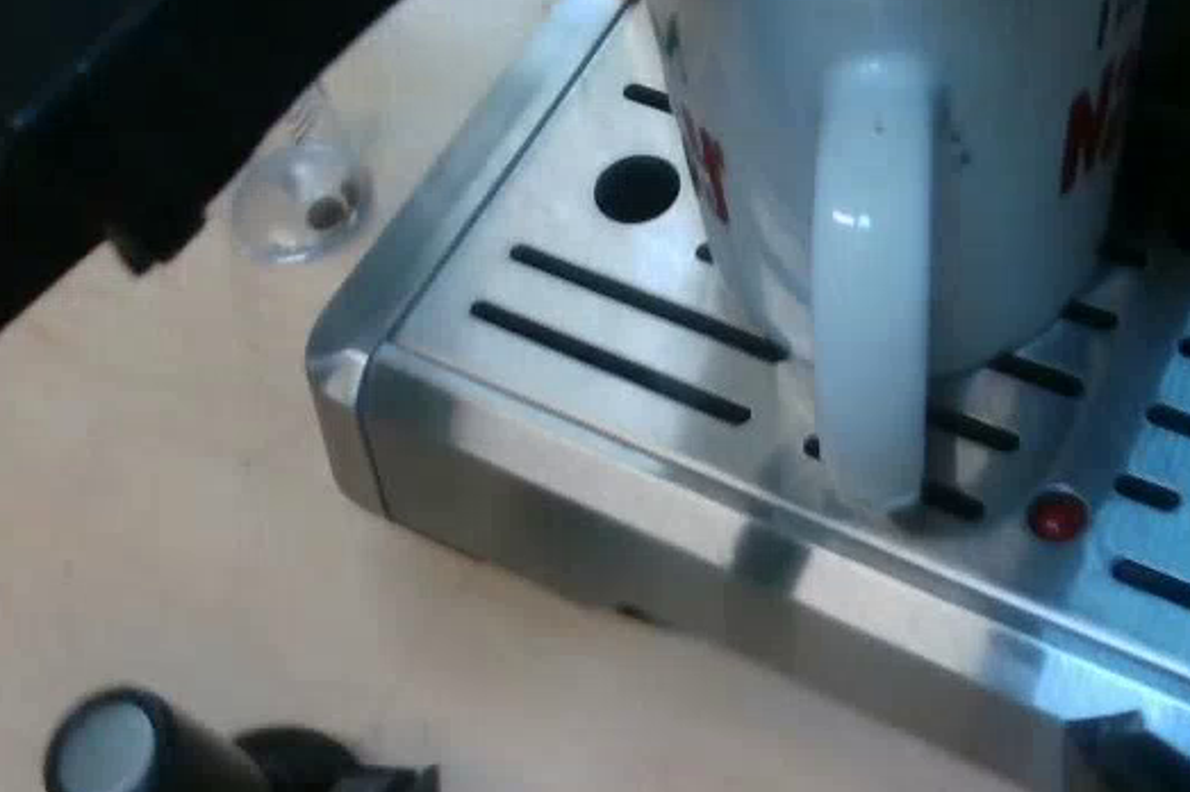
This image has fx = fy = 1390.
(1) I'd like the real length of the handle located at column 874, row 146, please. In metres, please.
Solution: approx. 0.066 m
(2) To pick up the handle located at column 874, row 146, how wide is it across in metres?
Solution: approx. 0.016 m
